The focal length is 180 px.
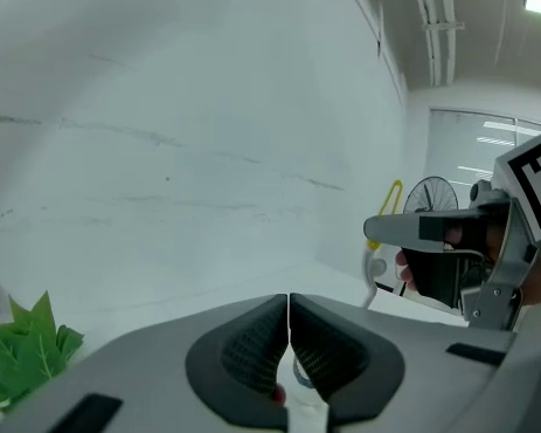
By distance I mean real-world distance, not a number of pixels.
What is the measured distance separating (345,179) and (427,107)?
2226 mm

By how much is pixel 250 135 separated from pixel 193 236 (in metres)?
0.25

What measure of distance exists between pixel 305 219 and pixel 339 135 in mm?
373

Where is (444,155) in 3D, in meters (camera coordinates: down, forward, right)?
(-0.731, 1.477, 2.078)

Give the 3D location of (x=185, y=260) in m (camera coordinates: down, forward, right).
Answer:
(0.090, 0.343, -0.174)

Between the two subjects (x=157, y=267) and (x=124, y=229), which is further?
(x=157, y=267)

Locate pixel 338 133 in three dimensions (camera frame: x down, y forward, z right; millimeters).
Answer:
(-327, 625, 264)

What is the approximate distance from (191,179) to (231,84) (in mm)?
214

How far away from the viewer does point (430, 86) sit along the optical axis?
1.46 meters

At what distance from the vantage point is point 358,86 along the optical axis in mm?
670

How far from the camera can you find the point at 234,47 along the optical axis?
28.7cm

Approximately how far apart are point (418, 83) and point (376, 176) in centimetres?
203.0

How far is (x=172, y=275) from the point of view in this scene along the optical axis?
0.33 m

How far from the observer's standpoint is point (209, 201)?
0.35 m

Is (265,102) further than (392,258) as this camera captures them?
No

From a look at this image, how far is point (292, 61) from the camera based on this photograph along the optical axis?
0.39 meters

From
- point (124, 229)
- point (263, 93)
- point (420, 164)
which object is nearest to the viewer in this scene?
point (124, 229)

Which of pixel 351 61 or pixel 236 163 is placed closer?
pixel 236 163

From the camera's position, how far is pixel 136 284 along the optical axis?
0.929ft

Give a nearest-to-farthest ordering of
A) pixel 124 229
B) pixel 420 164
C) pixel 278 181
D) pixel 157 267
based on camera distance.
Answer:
pixel 124 229
pixel 157 267
pixel 278 181
pixel 420 164

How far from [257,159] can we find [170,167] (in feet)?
0.64

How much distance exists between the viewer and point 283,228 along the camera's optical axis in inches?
20.73

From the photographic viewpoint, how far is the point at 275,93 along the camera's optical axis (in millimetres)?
388
